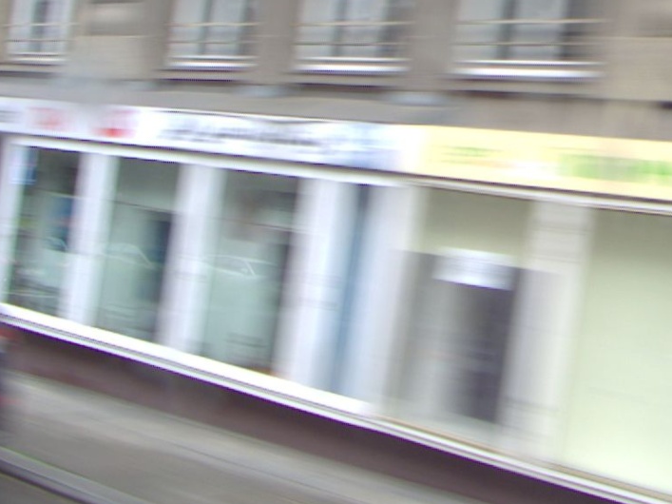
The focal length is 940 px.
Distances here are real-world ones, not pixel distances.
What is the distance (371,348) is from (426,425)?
2.10 feet

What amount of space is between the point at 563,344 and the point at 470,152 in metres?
1.30

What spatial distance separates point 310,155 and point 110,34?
133 inches

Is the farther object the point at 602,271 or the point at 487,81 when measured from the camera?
the point at 487,81

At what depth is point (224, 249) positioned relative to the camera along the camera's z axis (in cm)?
798

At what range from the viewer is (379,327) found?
6360 mm

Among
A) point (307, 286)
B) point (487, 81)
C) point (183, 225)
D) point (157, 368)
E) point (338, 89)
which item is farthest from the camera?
point (183, 225)

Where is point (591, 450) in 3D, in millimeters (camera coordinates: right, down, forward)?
(1551, 1167, 5524)

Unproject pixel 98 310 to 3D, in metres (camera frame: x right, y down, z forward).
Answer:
(-2.04, 0.51, 8.96)

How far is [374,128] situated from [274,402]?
6.68 ft

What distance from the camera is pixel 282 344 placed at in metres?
7.77

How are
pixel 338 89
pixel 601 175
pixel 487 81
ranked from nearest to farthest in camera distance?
pixel 601 175, pixel 487 81, pixel 338 89

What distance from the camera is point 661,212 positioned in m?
5.03

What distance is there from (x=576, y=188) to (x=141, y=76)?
480cm

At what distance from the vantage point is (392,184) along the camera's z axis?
6411 millimetres

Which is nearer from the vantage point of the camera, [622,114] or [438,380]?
[622,114]

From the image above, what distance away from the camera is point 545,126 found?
6.15 metres

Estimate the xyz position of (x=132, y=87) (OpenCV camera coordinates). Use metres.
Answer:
(-1.74, -1.39, 8.99)

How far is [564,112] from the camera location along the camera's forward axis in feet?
19.9

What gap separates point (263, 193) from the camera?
7737mm

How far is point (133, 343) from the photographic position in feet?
26.5

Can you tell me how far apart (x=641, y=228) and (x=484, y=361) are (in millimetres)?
2163

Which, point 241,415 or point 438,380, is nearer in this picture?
point 438,380
